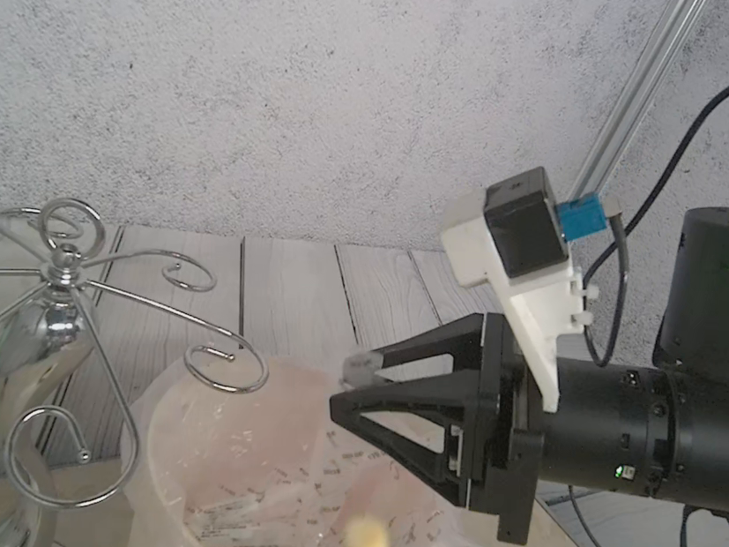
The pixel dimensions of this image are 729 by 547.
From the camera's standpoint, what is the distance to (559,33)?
675 millimetres

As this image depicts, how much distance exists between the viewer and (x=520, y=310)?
22.9 centimetres

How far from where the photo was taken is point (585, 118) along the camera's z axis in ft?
2.587

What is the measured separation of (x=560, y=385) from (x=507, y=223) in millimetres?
80

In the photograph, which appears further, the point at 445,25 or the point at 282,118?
the point at 445,25

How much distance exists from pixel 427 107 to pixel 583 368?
1.375ft

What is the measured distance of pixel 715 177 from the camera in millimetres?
753

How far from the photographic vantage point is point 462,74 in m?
0.631

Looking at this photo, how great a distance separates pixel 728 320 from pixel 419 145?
1.481 ft

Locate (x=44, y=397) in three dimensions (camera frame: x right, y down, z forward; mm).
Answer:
(-184, 67, 330)

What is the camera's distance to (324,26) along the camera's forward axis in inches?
20.25

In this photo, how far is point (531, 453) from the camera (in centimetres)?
23.0

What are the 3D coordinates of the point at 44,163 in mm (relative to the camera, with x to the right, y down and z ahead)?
(-246, -78, 446)

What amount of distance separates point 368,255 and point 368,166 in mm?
114

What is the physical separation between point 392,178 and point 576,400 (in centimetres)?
43.3

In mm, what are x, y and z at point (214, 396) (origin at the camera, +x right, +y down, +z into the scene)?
(-101, 78, 390)

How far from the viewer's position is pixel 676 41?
2.485ft

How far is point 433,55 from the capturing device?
594 millimetres

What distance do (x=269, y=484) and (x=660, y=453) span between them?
0.260 m
